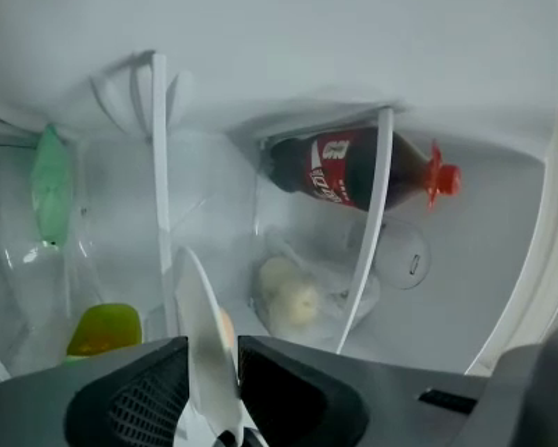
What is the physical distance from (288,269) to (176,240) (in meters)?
0.231

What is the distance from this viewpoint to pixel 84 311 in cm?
24.3

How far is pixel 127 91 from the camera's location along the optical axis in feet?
0.411

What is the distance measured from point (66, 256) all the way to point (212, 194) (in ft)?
0.973

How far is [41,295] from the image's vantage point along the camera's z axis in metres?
0.183

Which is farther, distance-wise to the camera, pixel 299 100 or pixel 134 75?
pixel 299 100

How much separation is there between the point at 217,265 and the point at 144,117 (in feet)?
1.071

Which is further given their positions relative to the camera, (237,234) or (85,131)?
(237,234)

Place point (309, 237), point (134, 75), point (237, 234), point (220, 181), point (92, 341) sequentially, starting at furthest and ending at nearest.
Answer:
point (309, 237) → point (237, 234) → point (220, 181) → point (92, 341) → point (134, 75)

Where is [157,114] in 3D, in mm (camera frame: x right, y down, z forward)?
(-59, -58, 90)

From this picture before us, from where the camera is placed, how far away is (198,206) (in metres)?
0.384

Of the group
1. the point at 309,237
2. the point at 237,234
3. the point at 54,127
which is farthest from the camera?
the point at 309,237

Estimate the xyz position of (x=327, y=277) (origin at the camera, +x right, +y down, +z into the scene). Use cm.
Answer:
(9.8, 10.6, 41.9)

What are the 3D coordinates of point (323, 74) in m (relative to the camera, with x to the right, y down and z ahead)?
(0.036, -0.104, 0.136)

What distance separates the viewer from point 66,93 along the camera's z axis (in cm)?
9.5

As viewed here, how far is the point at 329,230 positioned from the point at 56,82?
0.534 m

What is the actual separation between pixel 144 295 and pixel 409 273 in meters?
0.521

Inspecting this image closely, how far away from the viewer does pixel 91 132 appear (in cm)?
22.3

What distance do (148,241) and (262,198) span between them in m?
0.252

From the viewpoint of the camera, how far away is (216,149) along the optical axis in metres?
0.375

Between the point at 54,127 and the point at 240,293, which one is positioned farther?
the point at 240,293

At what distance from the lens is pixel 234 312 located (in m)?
0.458

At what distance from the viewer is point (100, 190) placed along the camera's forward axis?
0.907 feet
